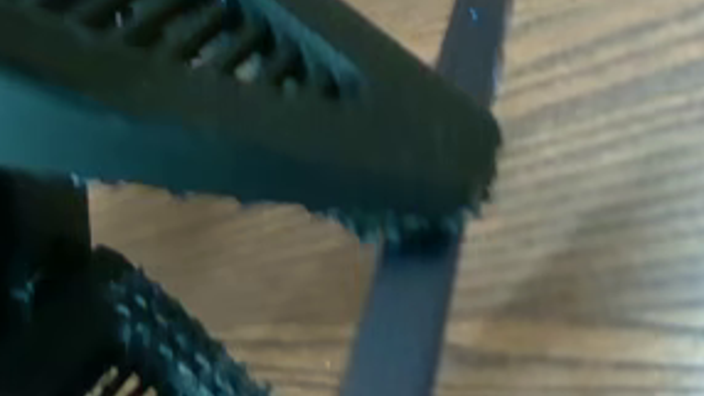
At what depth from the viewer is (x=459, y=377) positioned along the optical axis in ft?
0.898

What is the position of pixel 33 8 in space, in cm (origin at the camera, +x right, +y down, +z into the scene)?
(-2.7, -1.6, 6.8)

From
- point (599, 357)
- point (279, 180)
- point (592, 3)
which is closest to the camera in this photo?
point (279, 180)

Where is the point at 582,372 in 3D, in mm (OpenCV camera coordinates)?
(73, 56, 255)

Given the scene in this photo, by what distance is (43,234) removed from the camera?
152 mm

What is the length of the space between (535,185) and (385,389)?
231 mm

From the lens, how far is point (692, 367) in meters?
0.239

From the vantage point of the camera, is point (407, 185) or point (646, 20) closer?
point (407, 185)

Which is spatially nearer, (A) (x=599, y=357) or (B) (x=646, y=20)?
(A) (x=599, y=357)

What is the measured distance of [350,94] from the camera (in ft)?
0.258

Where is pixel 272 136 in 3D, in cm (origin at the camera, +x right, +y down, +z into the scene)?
(-0.7, -0.5, 7.1)

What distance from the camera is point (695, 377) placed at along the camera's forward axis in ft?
0.781

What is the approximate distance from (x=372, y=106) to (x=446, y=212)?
12mm

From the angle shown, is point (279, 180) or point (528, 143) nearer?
point (279, 180)

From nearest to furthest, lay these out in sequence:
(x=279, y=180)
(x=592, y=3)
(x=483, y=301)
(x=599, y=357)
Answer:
1. (x=279, y=180)
2. (x=599, y=357)
3. (x=483, y=301)
4. (x=592, y=3)

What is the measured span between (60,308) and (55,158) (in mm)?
98

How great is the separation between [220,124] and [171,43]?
0.041 ft

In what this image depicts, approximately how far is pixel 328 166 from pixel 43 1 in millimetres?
32

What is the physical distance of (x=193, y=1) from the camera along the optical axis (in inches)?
3.29

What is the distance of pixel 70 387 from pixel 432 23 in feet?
0.782

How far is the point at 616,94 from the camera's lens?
286mm

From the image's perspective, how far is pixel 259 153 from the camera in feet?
0.233

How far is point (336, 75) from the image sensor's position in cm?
8.0
